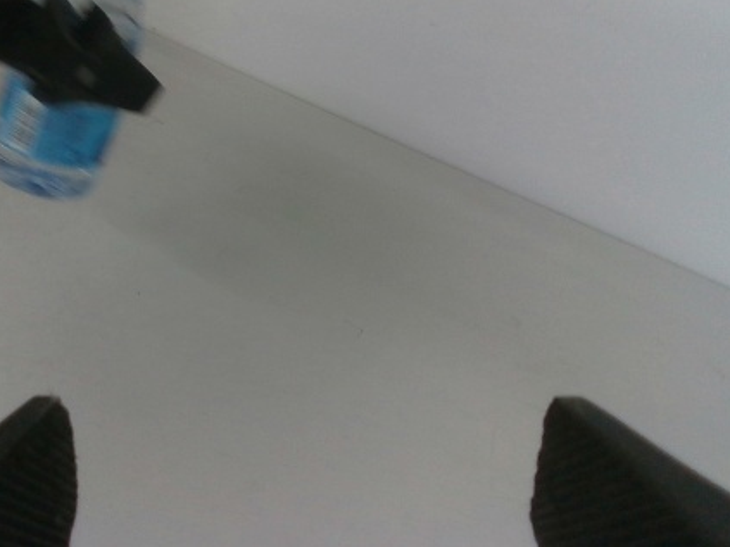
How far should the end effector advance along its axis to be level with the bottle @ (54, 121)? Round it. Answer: approximately 28cm
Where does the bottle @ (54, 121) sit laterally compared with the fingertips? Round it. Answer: 12cm left
